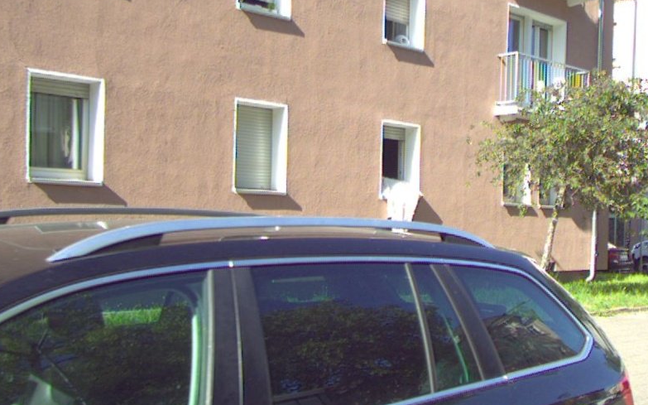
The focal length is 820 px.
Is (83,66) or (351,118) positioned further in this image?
(351,118)

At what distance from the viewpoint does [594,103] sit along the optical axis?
44.9ft

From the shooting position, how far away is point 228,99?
496 inches

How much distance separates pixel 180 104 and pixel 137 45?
1.02 m

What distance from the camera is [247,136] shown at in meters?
13.3

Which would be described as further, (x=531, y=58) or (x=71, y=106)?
(x=531, y=58)

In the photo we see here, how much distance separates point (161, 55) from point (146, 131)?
1095 mm

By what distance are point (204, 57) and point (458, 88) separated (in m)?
6.10

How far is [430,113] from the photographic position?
625 inches

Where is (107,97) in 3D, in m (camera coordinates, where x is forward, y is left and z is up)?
(11.26, 3.00, 1.39)

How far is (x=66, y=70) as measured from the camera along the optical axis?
10868 mm

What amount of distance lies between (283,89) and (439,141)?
13.1 feet

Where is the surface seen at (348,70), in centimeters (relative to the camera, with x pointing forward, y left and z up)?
(1436, -40, 219)

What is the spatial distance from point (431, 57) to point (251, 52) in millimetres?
4337

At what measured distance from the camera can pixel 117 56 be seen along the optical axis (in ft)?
37.3

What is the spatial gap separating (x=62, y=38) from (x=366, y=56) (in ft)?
18.8

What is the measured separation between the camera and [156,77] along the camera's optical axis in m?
11.8

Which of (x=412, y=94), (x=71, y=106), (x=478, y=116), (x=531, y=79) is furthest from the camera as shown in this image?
(x=531, y=79)

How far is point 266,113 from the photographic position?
13.6 metres

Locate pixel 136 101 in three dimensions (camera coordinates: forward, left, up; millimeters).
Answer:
(11545, 2643, 1363)

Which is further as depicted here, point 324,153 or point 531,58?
point 531,58

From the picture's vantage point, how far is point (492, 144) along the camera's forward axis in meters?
17.2

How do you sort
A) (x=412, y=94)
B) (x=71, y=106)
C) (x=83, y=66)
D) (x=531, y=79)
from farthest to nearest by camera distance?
(x=531, y=79) → (x=412, y=94) → (x=71, y=106) → (x=83, y=66)
